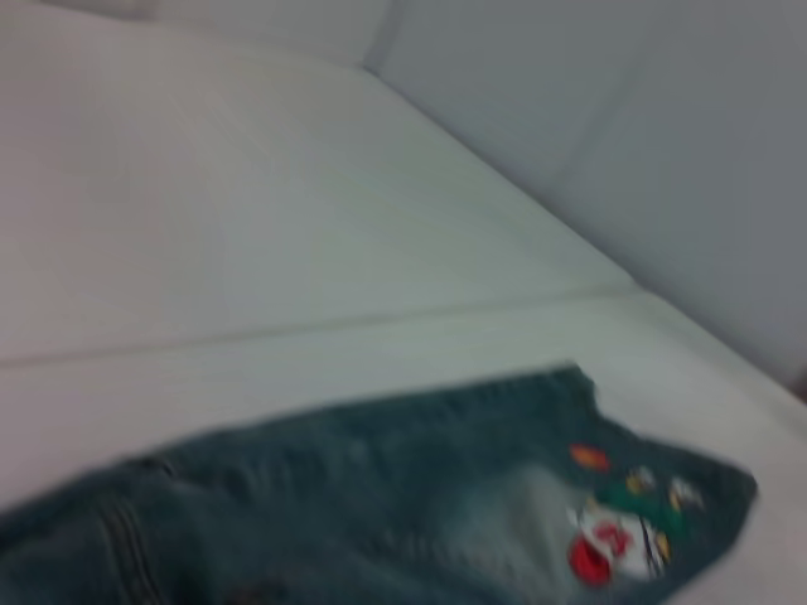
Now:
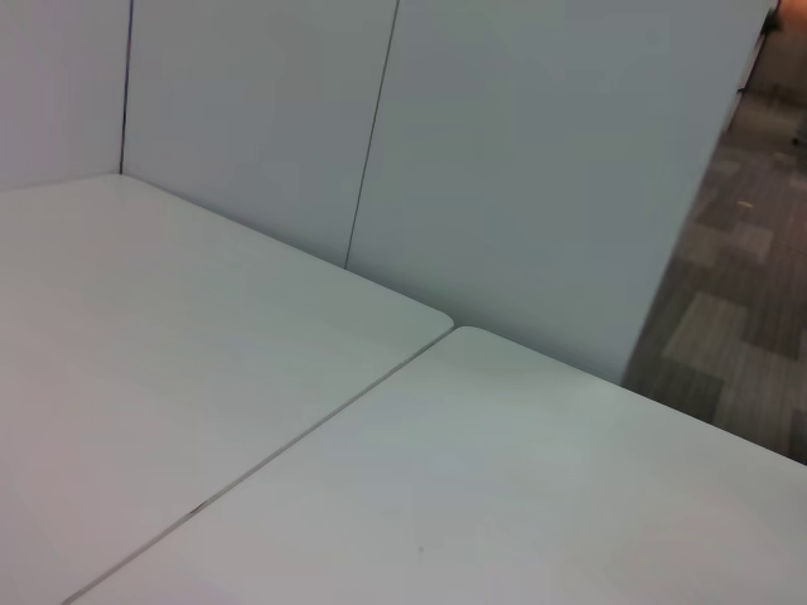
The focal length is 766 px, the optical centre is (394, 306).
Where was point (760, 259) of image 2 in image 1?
out of view
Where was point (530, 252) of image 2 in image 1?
[745, 234]
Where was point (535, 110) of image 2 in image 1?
[803, 90]
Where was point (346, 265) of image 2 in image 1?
[546, 202]
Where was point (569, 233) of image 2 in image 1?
[795, 225]
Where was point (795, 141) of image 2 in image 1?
out of view
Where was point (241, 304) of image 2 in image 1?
[446, 193]
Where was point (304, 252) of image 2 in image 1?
[510, 178]
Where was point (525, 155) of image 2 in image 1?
[776, 133]
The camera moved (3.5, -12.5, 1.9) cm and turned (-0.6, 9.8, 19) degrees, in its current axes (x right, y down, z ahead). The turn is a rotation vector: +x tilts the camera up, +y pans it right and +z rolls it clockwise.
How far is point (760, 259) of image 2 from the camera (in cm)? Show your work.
Match in image 1: out of view, so can't triangulate
Estimated depth ≈ 378.7 cm
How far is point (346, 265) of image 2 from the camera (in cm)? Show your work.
Match in image 1: (546, 202)
Lens distortion: small
With the camera's turn undone = (546, 202) rotated by (0.6, -9.8, -19) degrees = (373, 174)
Shift in y = 174 - 265 = -91 px
Pixels from centre = 174 - 306 = -132 px
Depth = (focal length · move down - pixels from centre · move ahead) / shift = (766 · (-12.5) - (-132) · 1.9) / (-91) = (-9575 - (-250.8)) / (-91) = -9324.2 / (-91) = 102.5 cm
